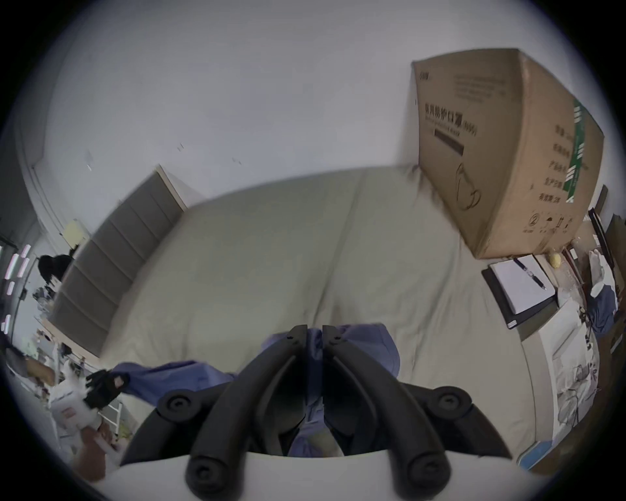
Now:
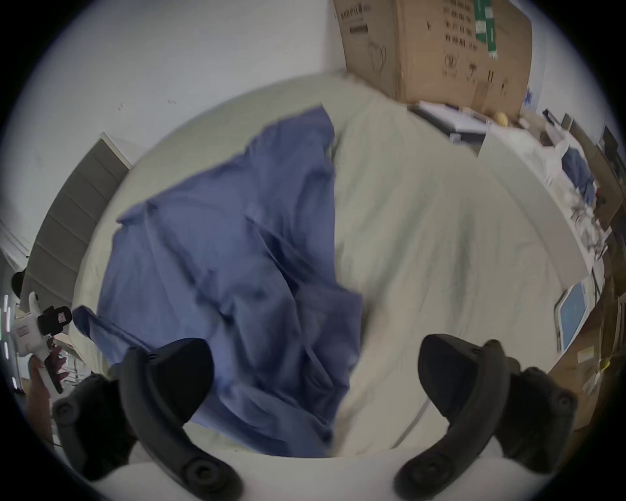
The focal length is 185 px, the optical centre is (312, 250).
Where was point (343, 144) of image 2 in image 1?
[426, 344]
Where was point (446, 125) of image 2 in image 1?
[510, 305]
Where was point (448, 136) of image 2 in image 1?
[507, 322]
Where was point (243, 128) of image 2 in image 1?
[327, 268]
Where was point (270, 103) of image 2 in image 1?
[352, 227]
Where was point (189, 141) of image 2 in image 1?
[260, 242]
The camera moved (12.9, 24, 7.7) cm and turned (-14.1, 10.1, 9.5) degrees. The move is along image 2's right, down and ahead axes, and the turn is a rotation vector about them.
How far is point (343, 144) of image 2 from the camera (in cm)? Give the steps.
In image 1: (426, 344)
Lens distortion: too large to triangulate
Depth: about 26.8 cm
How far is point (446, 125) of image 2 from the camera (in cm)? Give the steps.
In image 1: (510, 305)
Lens distortion: too large to triangulate
Depth: about 25.4 cm
